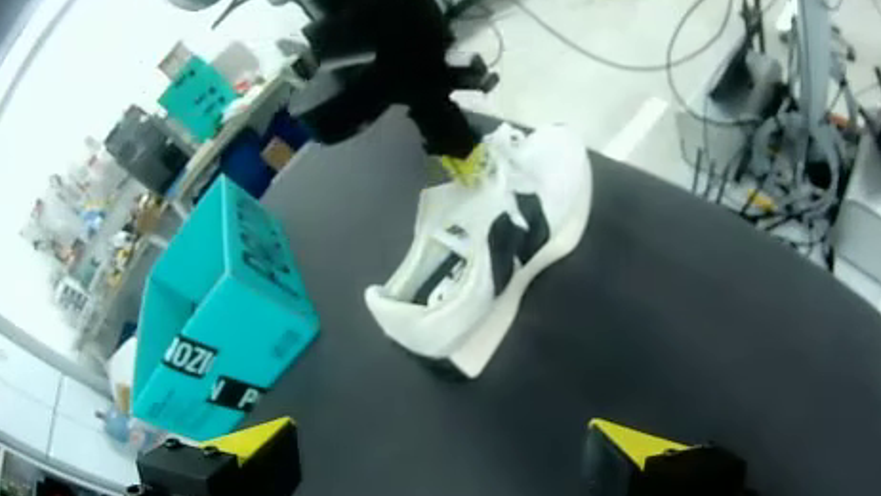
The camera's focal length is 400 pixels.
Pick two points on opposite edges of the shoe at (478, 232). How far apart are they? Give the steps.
Physical size ≈ 13.3 cm
Endpoints: (423, 191), (536, 276)
Apparent size = √((536 - 423)² + (276 - 191)²) = 141 px
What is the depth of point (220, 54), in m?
2.299
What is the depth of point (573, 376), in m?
0.316
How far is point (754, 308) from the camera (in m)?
0.254
